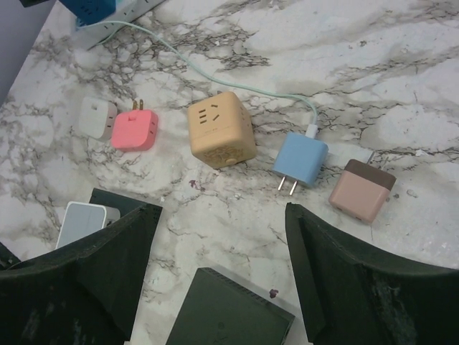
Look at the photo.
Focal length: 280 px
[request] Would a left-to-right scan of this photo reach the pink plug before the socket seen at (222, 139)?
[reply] Yes.
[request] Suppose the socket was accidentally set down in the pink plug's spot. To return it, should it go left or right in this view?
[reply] Right.
